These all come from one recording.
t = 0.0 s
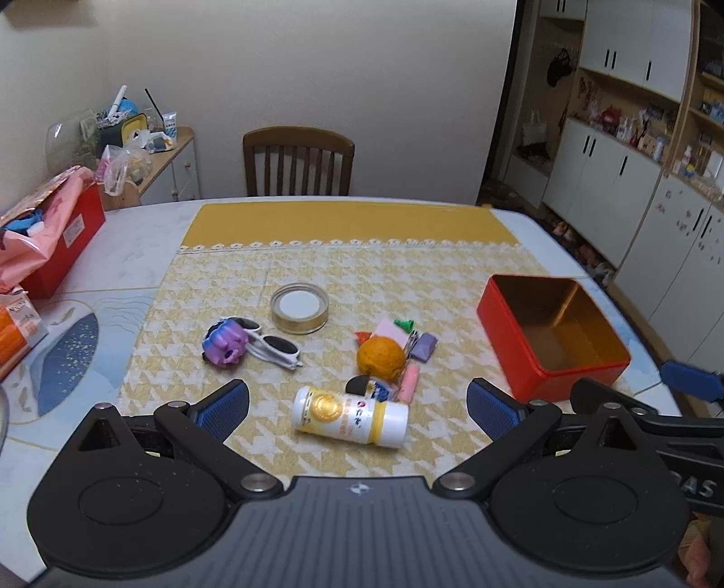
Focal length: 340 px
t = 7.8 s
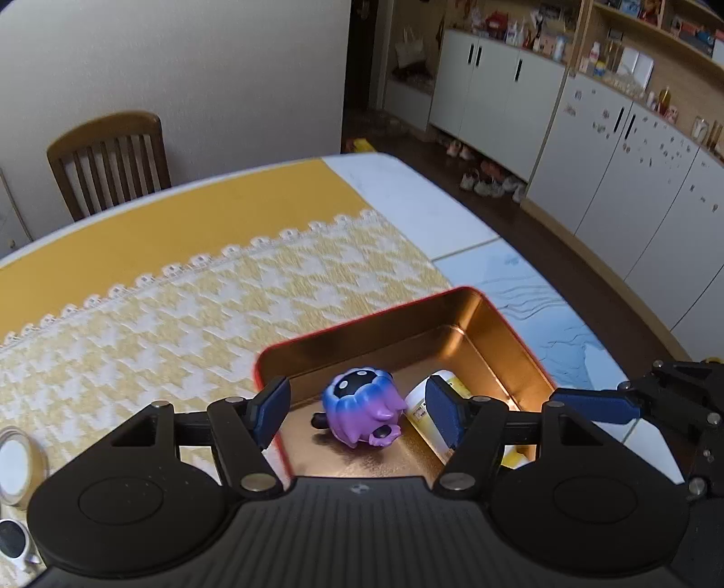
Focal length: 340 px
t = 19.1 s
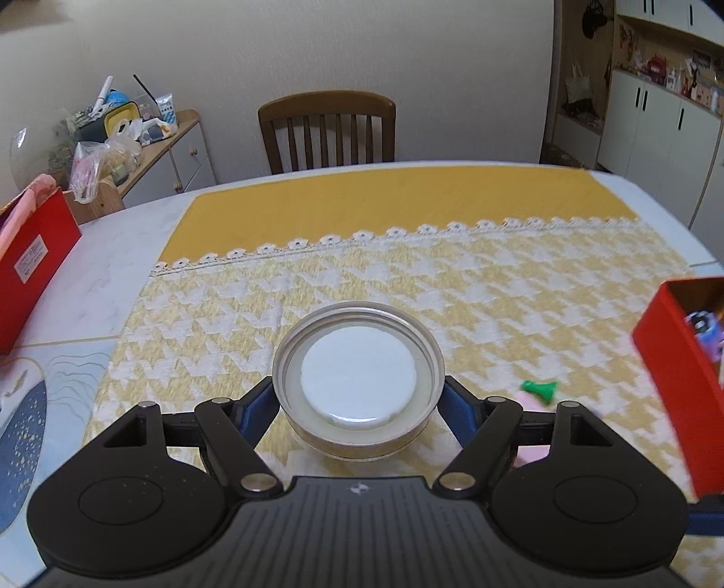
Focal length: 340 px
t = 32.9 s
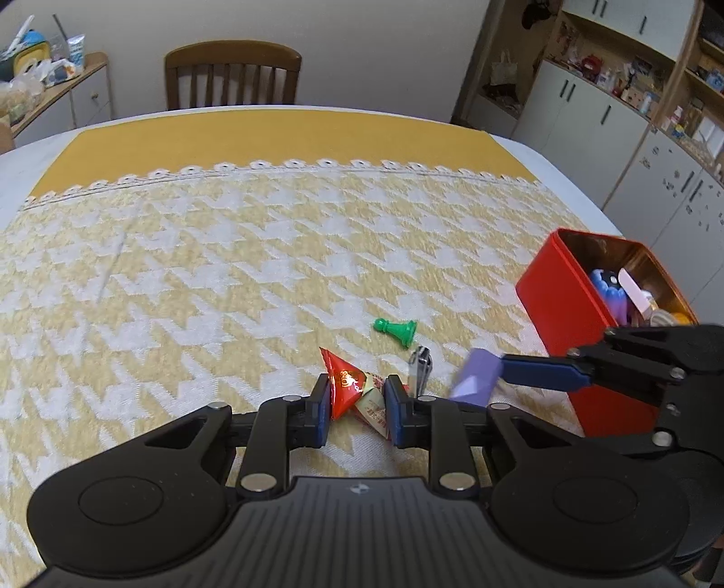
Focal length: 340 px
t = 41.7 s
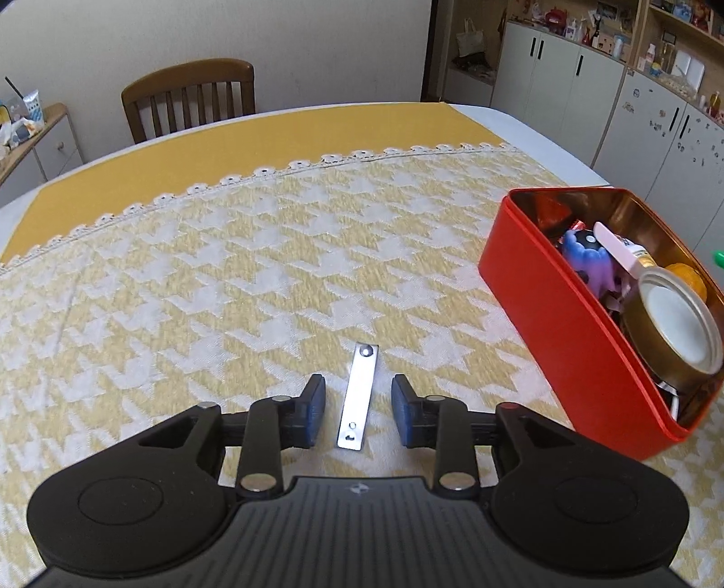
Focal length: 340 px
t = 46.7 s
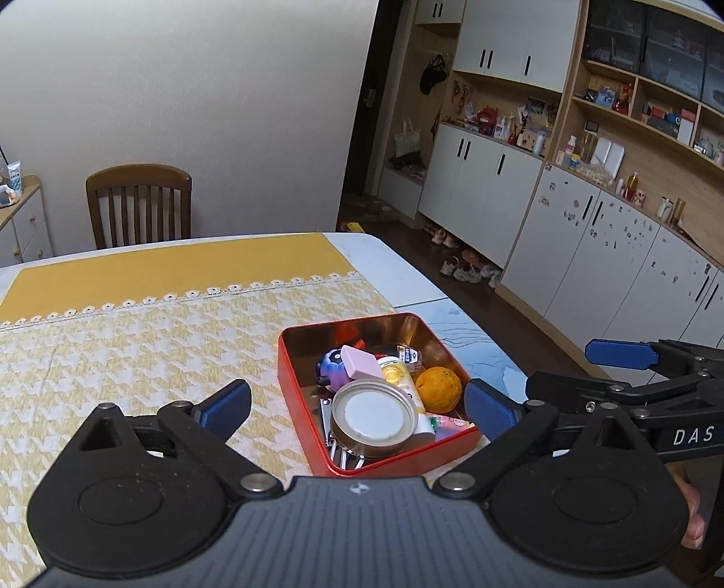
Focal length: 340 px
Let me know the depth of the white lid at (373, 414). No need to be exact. 285 millimetres
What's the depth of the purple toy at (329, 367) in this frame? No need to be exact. 347 millimetres
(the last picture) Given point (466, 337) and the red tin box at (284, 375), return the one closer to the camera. the red tin box at (284, 375)
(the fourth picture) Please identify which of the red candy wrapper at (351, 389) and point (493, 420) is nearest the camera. point (493, 420)
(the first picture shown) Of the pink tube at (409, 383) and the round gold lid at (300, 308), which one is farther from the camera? the round gold lid
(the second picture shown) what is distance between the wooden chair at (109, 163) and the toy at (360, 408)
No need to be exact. 1097 millimetres
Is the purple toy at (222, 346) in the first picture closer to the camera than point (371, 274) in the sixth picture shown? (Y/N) Y
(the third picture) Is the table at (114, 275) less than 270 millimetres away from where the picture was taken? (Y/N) N
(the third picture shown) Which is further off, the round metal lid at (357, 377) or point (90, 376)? point (90, 376)
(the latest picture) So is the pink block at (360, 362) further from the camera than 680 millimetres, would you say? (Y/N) N
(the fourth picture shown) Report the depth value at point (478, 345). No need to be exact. 218 millimetres
